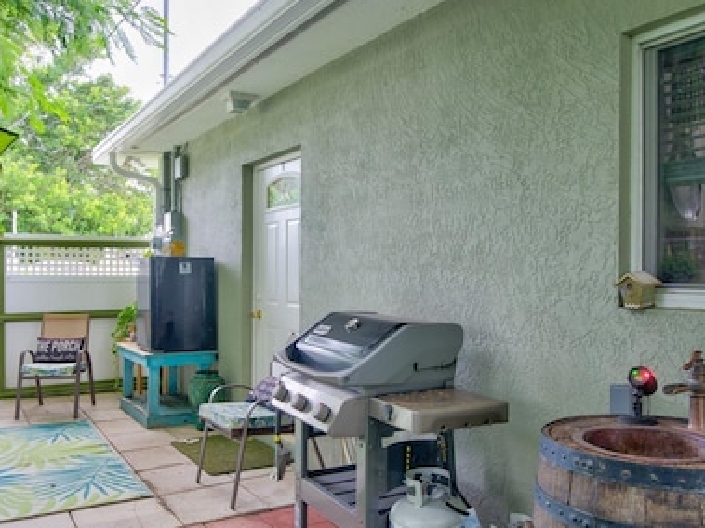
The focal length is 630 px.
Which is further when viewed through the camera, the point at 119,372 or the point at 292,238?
the point at 119,372

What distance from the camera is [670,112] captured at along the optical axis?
2413 mm

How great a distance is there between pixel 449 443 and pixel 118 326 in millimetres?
5271

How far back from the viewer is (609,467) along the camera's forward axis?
1.43m

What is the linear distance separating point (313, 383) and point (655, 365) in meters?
1.35

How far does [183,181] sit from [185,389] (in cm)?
226

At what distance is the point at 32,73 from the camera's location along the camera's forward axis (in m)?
3.79

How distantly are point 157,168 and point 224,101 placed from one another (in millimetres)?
3293

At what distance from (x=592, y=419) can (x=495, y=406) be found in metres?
0.74

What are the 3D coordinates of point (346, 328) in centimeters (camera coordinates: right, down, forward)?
(-3, 30, 298)

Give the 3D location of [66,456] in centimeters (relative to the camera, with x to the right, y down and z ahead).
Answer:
(-214, 144, 456)

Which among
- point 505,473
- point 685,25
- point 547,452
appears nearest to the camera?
point 547,452

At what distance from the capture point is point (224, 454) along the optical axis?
471 cm

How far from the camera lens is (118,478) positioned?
406 cm

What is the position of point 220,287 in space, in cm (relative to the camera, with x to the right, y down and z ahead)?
(-126, 22, 596)

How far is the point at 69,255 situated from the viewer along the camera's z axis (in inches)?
276

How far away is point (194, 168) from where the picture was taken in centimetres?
661

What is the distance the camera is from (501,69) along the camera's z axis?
9.62 feet

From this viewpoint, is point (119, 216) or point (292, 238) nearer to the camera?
point (292, 238)

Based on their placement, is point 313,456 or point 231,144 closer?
point 313,456

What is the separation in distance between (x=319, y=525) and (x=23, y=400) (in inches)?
178

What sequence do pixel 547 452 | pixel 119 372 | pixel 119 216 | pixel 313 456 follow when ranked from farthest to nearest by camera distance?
pixel 119 216 > pixel 119 372 > pixel 313 456 > pixel 547 452

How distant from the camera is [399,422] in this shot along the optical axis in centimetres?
239
